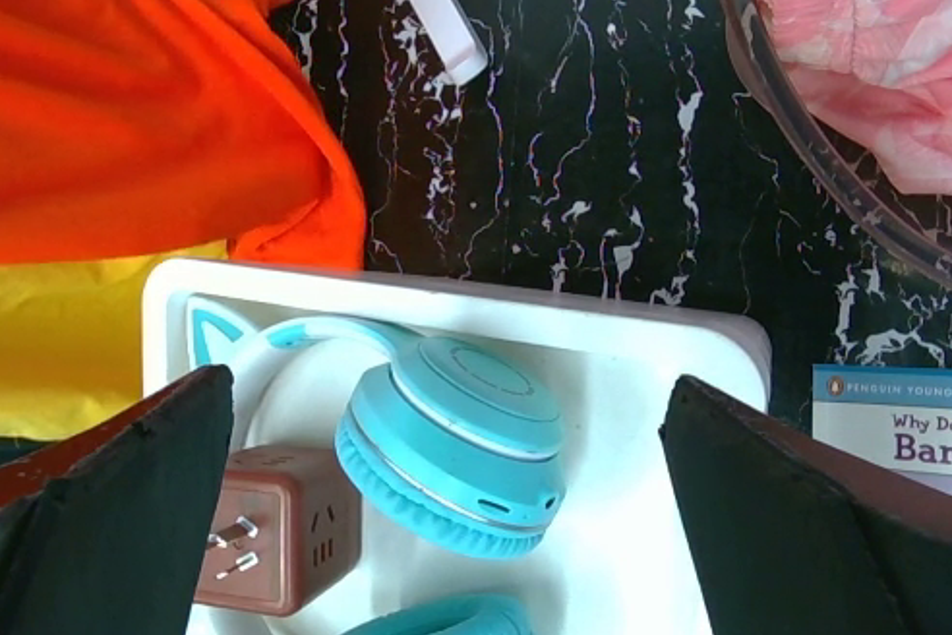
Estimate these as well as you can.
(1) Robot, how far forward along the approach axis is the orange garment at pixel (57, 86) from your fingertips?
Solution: 0.29 m
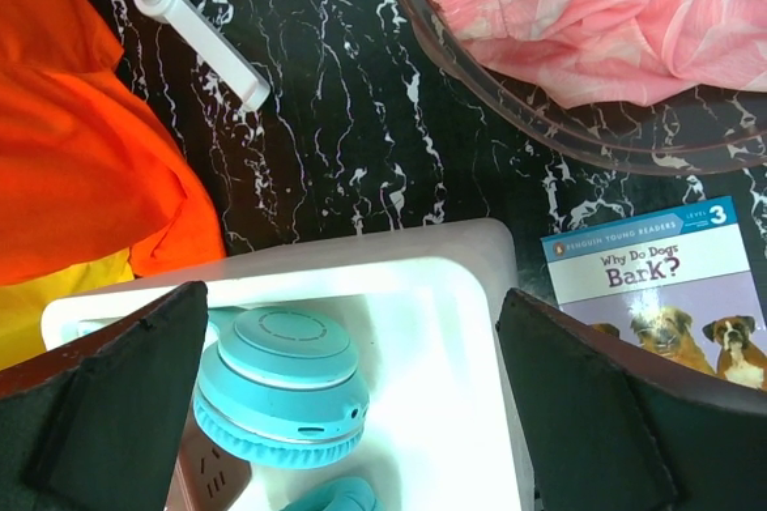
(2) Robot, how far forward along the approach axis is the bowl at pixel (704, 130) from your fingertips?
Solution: 0.26 m
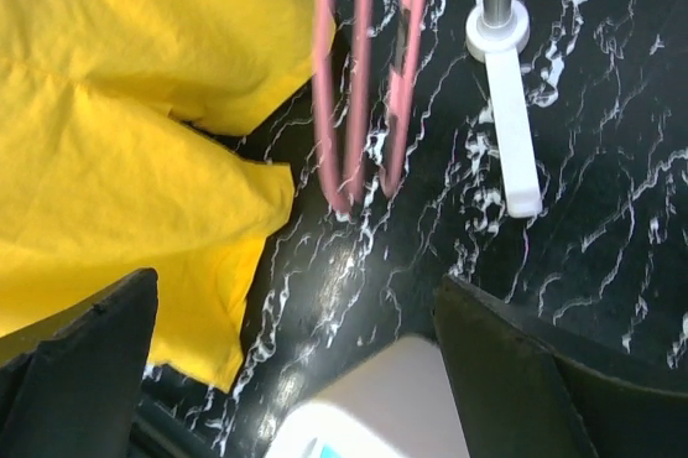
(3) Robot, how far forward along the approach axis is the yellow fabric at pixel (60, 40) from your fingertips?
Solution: 0.23 m
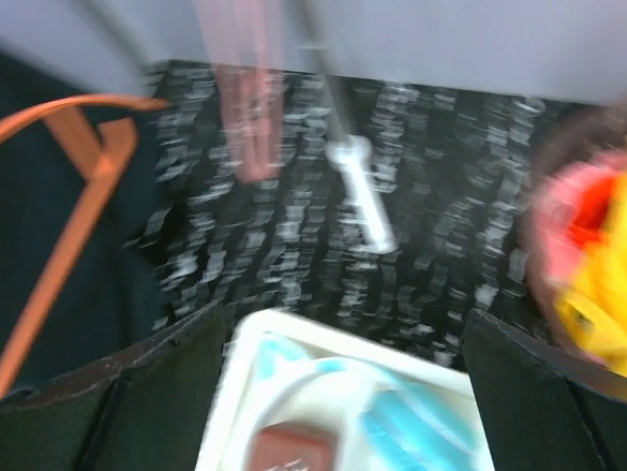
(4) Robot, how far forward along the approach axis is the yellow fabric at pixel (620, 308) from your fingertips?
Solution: 0.18 m
